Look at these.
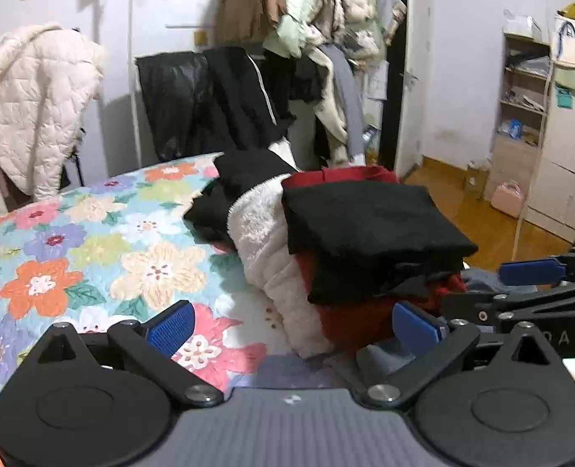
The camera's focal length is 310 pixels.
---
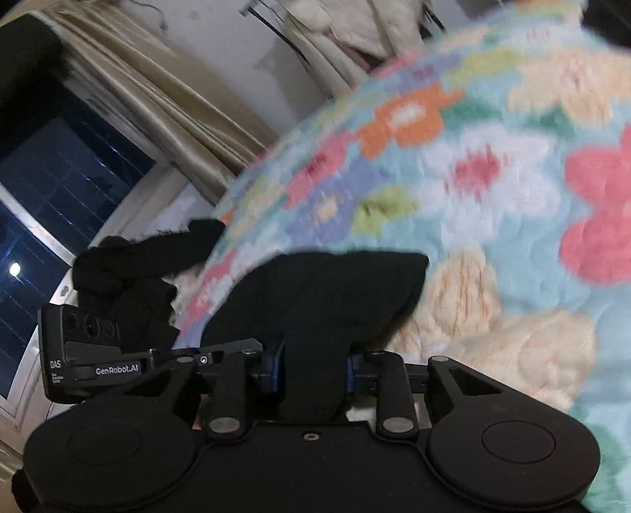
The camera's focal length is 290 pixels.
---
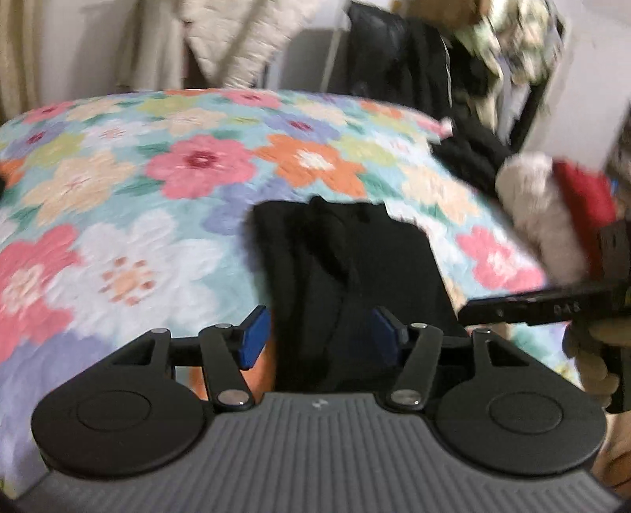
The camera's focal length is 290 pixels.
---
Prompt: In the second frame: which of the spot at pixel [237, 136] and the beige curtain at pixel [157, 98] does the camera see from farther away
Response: The spot at pixel [237, 136]

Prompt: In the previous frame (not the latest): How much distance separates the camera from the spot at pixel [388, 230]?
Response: Approx. 0.2 m

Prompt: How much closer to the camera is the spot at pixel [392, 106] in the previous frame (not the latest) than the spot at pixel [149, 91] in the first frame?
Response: 0.6 m

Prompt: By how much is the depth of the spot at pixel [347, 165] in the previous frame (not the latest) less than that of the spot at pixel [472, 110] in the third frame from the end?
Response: 1.8 m

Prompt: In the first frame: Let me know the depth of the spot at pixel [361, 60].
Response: Approx. 1.5 m

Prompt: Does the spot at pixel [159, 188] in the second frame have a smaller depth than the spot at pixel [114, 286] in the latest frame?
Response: No

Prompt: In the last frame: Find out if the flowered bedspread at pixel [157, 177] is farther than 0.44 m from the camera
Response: No

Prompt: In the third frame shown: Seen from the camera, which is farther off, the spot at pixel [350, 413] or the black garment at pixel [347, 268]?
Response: The black garment at pixel [347, 268]

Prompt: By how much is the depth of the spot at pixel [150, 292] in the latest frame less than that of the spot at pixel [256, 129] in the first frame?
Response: 1.0 m

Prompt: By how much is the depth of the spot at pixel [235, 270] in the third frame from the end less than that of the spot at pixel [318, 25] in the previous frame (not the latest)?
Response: 0.3 m

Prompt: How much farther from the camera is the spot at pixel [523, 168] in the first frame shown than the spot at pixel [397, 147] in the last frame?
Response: 1.3 m

